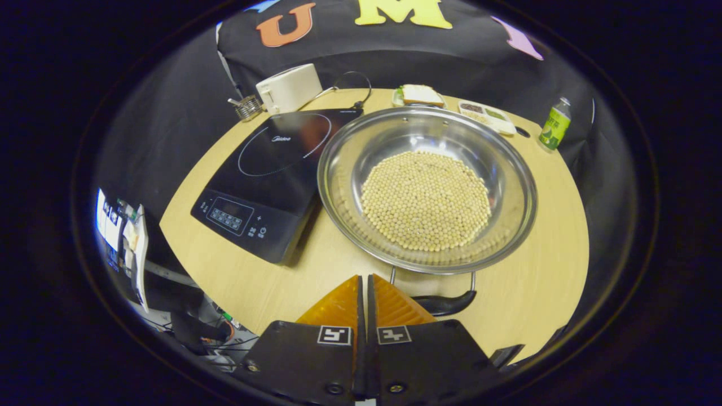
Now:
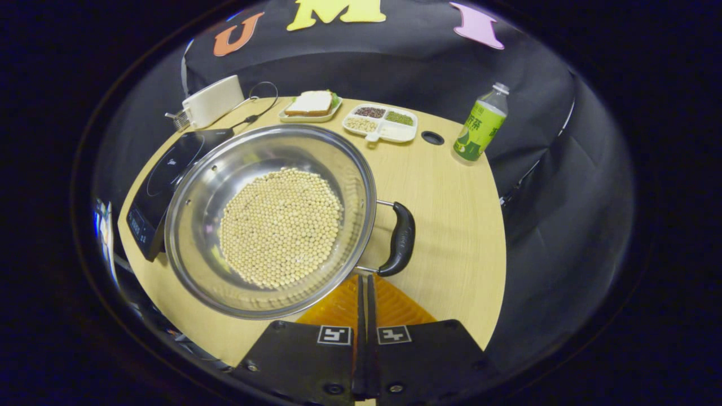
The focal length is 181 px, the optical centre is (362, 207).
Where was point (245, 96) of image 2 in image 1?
[323, 86]
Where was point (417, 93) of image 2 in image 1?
[489, 92]
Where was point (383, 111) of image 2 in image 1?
[481, 108]
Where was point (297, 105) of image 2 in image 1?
[409, 95]
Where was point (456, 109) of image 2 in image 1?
[518, 107]
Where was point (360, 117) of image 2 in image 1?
[469, 111]
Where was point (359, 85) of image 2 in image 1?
[440, 83]
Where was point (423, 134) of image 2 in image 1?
[515, 128]
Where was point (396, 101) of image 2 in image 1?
[473, 98]
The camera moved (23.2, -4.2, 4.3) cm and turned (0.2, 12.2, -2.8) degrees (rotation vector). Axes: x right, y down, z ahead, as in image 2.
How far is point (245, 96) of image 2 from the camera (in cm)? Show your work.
Same point in image 1: (323, 86)
Lens distortion: too large to triangulate
Depth ≈ 48.1 cm
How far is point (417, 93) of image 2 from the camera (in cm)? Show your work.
Same point in image 1: (489, 92)
Lens distortion: too large to triangulate
Depth ≈ 49.5 cm
